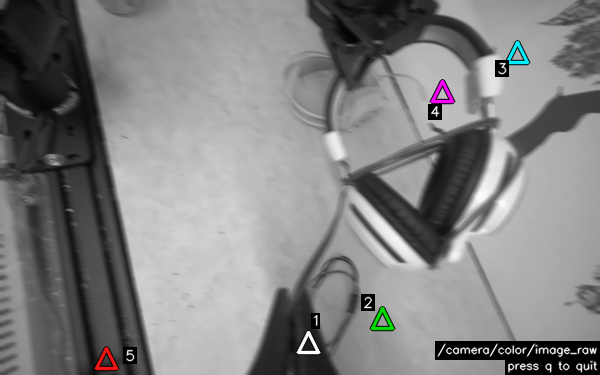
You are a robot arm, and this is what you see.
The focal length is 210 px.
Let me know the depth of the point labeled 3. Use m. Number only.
0.448
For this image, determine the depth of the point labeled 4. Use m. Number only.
0.575
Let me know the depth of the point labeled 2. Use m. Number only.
0.399
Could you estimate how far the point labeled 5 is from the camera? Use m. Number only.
0.244
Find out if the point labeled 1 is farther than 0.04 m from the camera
Yes
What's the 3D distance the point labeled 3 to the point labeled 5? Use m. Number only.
0.852
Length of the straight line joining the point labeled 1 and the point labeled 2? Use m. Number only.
0.428
